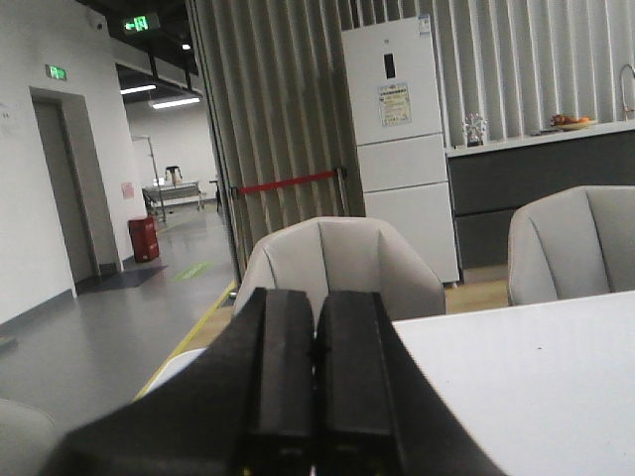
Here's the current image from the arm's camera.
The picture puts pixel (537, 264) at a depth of 1023 mm.
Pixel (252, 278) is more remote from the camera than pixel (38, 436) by 401 mm.
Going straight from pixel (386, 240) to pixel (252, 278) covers 325 mm.
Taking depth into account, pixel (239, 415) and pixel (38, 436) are 792 mm apart.
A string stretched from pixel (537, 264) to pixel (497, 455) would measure 606 mm.
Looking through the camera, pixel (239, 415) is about 71 mm away.
